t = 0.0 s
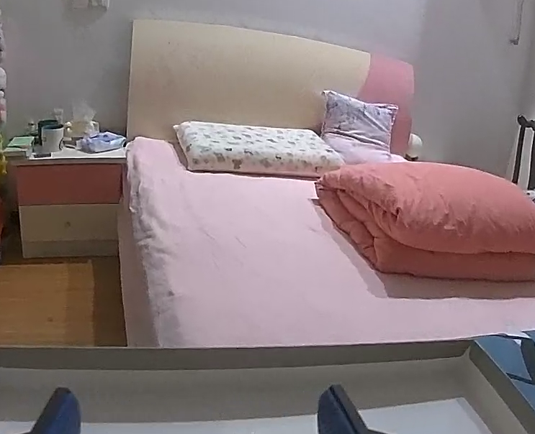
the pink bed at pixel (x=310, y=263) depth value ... 1.14 m
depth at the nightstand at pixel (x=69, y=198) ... 1.67 m
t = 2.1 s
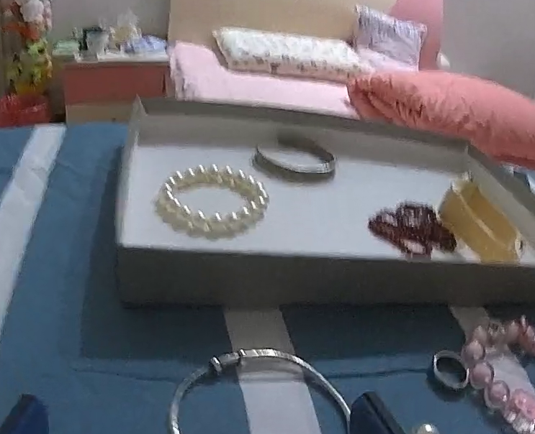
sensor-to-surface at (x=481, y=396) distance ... 0.18 m
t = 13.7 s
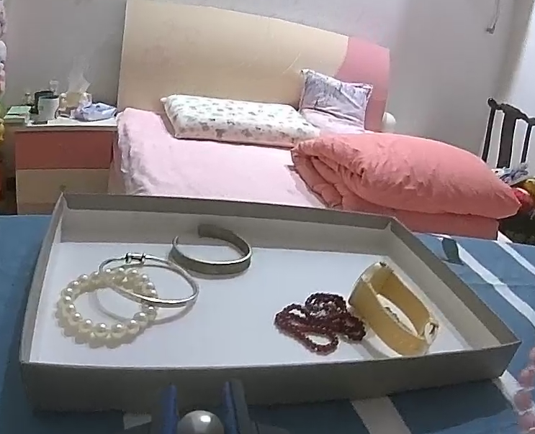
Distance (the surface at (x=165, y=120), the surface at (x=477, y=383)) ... 1.88 m
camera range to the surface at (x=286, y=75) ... 2.26 m
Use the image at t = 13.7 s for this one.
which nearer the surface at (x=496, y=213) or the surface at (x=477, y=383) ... the surface at (x=477, y=383)
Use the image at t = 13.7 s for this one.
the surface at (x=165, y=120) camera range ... 1.97 m
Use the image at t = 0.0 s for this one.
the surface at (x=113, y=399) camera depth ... 0.22 m
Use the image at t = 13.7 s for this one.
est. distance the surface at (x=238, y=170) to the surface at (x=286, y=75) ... 0.94 m
